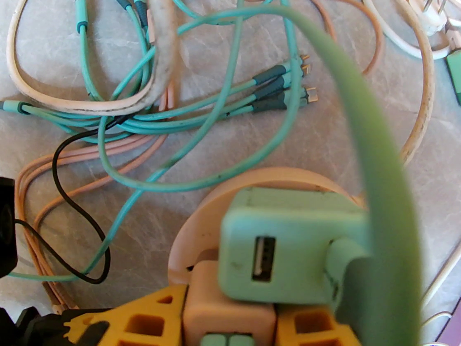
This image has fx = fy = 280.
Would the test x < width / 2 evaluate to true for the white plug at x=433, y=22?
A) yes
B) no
B
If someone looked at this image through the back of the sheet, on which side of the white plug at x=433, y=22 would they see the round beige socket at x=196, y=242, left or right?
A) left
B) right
B
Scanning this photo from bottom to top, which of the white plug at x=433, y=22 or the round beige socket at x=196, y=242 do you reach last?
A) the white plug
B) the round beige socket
A
